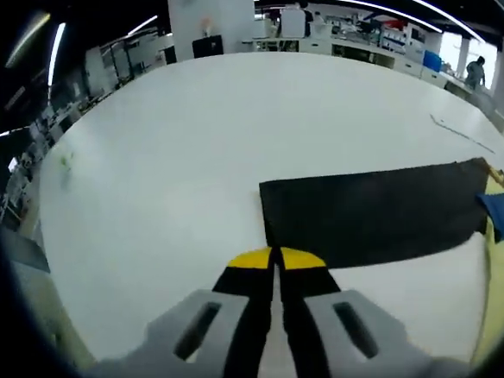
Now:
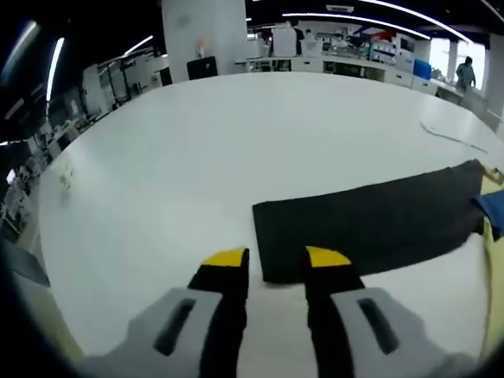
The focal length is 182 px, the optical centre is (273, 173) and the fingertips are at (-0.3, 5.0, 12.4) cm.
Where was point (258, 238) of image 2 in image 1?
[264, 216]
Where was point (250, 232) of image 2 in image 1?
[256, 211]
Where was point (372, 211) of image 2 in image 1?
[378, 198]
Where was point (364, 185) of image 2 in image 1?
[372, 171]
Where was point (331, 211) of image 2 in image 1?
[338, 194]
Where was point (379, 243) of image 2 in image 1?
[383, 233]
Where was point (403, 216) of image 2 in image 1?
[408, 207]
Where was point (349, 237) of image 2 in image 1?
[352, 225]
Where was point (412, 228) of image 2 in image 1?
[417, 220]
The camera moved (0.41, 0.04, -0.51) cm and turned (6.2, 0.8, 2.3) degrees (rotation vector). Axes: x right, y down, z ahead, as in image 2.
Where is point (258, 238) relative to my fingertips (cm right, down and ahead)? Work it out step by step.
In image 1: (264, 216)
Lens distortion: small
Without the rotation = (264, 216) rotated by (-6.2, -0.8, -2.3) degrees = (263, 238)
Disparity in x = 263 − 258 = 5 px, too small to triangulate
Depth ≈ 16.1 cm
Right of the camera ≈ -1.4 cm
Down from the camera ≈ 6.1 cm
From the fingertips = (right, down, depth) − fingertips = (-1.4, 6.1, 16.1) − (-0.3, 5.0, 12.4) = (-1.1, 1.1, 3.7) cm
Is that point where the fingertips would close? no
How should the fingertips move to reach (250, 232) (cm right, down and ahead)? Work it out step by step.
In image 1: (256, 211)
Lens distortion: small
Without the rotation = (256, 211) rotated by (-6.2, -0.8, -2.3) degrees = (255, 233)
Disparity in x = 255 − 250 = 5 px, too small to triangulate
Depth ≈ 16.6 cm
Right of the camera ≈ -2.2 cm
Down from the camera ≈ 5.7 cm
From the fingertips = (right, down, depth) − fingertips = (-2.2, 5.7, 16.6) − (-0.3, 5.0, 12.4) = (-1.9, 0.7, 4.2) cm
Is that point where the fingertips would close? no
